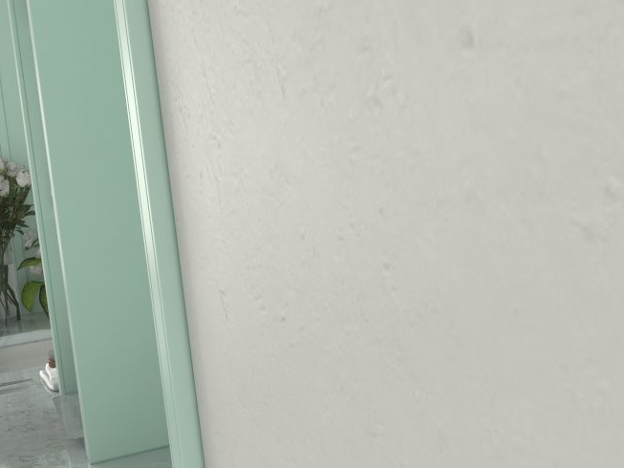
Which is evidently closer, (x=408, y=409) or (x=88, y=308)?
(x=408, y=409)

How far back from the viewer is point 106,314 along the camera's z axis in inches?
60.8

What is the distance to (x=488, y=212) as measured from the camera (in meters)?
0.30

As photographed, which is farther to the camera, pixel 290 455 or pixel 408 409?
pixel 290 455

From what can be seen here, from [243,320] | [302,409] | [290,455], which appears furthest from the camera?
[243,320]

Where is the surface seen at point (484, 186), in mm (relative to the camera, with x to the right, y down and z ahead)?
(61, -17, 301)

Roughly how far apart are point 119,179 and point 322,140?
3.84 ft

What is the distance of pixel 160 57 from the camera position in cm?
72

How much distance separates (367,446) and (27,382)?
77.8 inches

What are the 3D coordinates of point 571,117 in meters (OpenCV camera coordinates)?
(0.08, -0.04, 0.25)

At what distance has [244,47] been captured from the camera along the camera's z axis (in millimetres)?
517

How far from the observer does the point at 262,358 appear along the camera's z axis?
571 millimetres

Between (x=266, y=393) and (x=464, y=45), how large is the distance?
336mm

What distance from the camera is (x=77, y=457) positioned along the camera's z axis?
1.59 m

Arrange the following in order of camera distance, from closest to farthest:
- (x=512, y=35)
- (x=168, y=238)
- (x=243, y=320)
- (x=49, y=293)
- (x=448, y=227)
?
(x=512, y=35), (x=448, y=227), (x=243, y=320), (x=168, y=238), (x=49, y=293)

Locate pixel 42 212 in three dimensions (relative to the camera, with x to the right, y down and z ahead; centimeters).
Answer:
(-61, -5, 192)

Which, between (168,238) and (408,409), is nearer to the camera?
(408,409)

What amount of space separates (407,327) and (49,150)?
124cm

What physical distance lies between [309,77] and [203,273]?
0.95 ft

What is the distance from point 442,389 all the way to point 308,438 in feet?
0.59

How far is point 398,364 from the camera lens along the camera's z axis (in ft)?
1.27

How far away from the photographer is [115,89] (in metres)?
1.53

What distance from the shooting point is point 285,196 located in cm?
49
